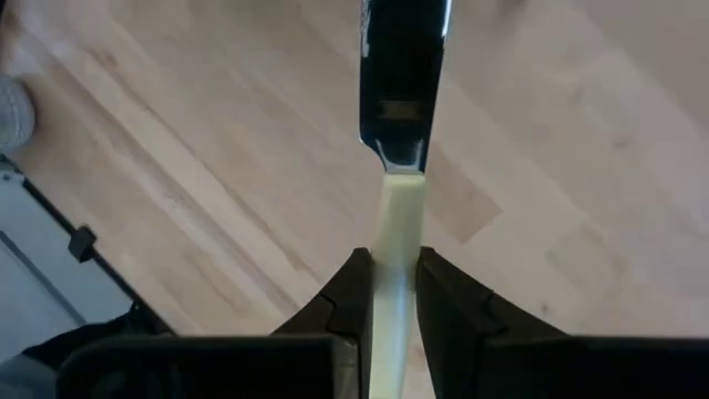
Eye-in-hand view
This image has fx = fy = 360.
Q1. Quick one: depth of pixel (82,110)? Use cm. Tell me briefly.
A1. The camera is 42.9 centimetres from pixel (82,110).

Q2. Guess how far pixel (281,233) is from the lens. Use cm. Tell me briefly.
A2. That's 38.9 centimetres.

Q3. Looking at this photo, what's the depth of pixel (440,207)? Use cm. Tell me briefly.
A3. 32.9 centimetres or so.

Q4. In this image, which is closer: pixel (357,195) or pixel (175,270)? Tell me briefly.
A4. The closer one is pixel (357,195).

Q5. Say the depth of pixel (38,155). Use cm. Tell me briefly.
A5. The depth is 47.4 centimetres.

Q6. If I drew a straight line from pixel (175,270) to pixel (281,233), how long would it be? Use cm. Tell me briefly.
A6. roughly 17.0 centimetres

